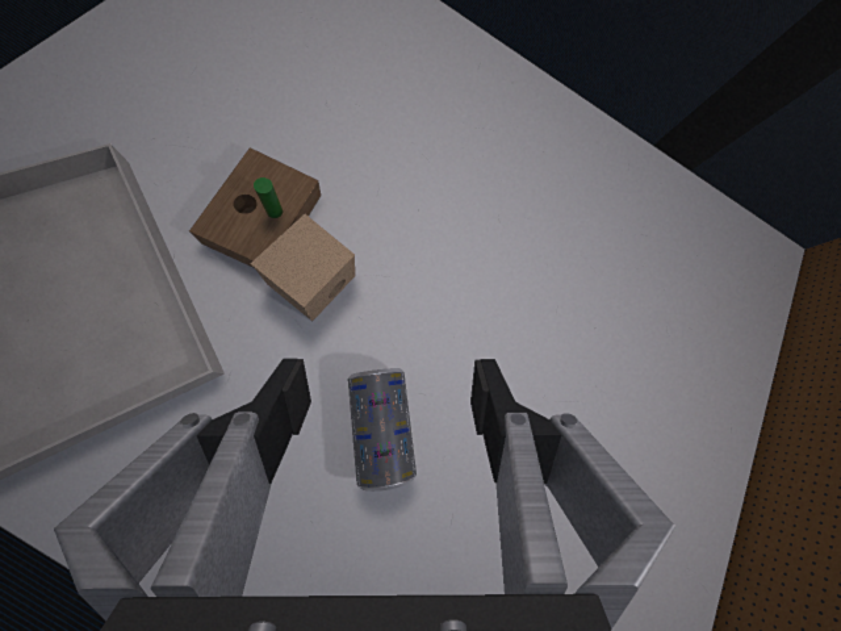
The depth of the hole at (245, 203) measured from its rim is 1.1 in.
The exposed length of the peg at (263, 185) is 2.1 in.
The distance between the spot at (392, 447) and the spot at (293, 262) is 8.9 in.
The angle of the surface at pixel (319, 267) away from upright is 90°.
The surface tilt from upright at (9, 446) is 90°.
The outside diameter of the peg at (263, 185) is 0.8 in.
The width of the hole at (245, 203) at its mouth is 1.1 in.
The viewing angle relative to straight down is 17°.
